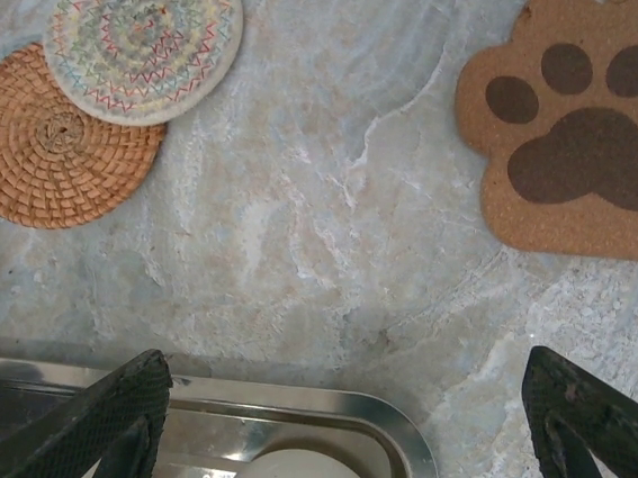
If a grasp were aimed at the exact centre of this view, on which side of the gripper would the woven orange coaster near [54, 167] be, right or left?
left
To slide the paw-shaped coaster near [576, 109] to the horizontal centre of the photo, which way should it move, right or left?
left
